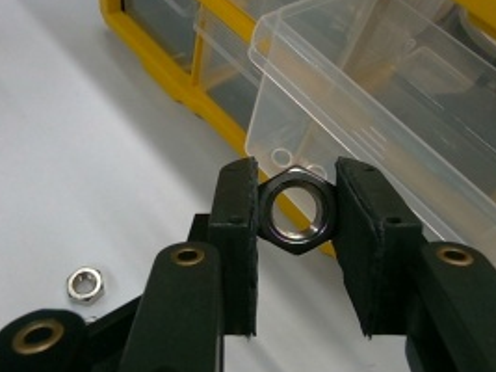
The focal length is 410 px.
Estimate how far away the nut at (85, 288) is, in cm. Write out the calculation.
True size ≈ 2.3 cm
Edges: (85, 268), (85, 304)
Apparent size = 304 − 268 = 36 px
Depth = focal length × true size ÷ apparent size = 410 × 2.3 ÷ 36 = 26.2 cm
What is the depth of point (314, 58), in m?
0.132
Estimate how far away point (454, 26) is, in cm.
18.3
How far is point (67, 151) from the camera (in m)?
0.318
